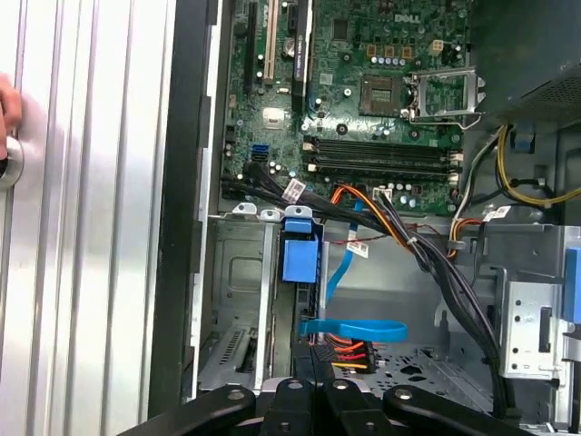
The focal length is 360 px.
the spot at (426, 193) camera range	0.370 metres
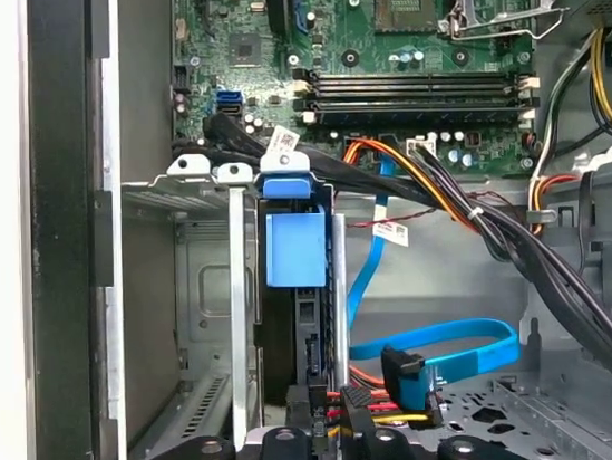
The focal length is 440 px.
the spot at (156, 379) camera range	0.245 metres
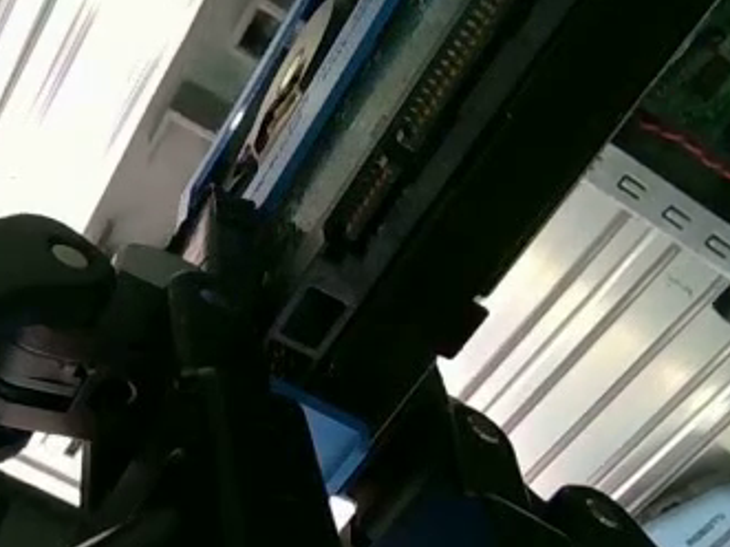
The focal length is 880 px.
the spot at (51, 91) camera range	0.474 metres
